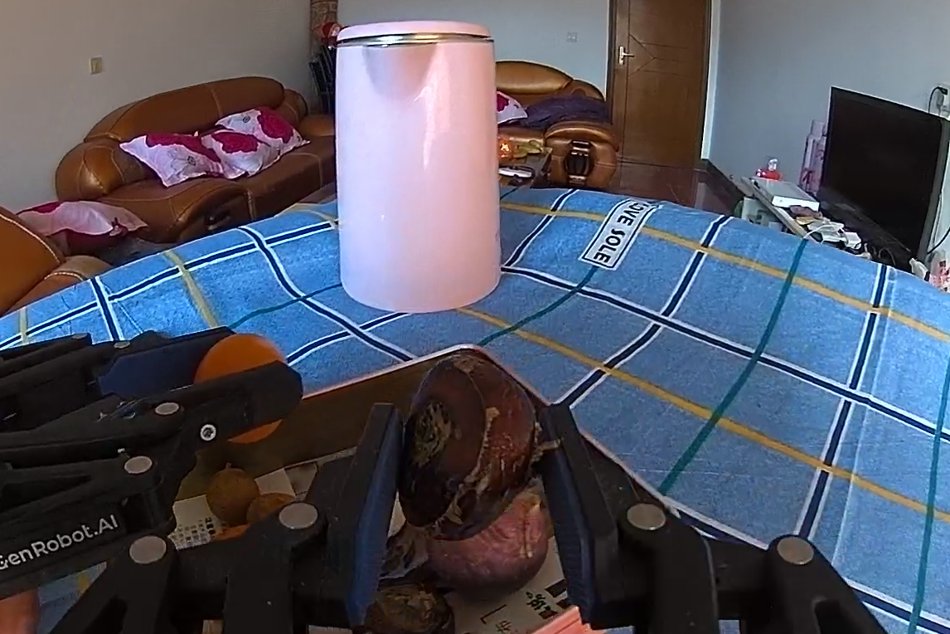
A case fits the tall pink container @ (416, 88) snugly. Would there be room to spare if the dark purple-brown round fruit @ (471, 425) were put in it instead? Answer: Yes.
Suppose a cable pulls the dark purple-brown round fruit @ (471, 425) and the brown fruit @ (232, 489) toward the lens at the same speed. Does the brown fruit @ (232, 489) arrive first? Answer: No.
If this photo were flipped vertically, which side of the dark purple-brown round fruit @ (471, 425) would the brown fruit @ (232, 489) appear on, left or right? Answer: Left.
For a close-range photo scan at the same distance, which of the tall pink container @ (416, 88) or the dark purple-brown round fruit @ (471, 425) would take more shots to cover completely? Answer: The tall pink container.
